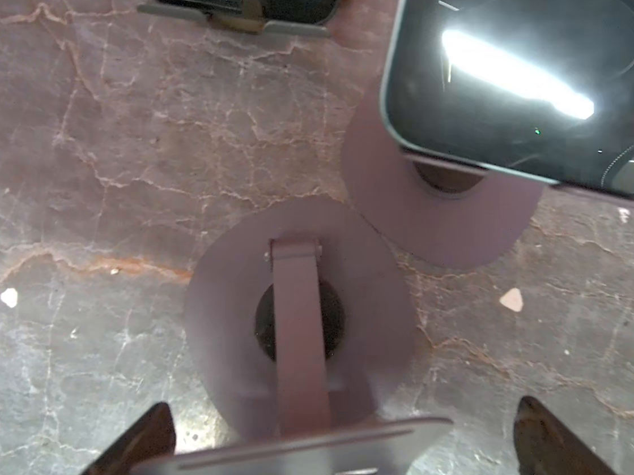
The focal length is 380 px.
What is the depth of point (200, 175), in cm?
15.3
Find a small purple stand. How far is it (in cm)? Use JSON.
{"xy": [456, 230], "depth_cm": 15.4}
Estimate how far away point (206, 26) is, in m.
0.163
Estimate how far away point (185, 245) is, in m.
0.149
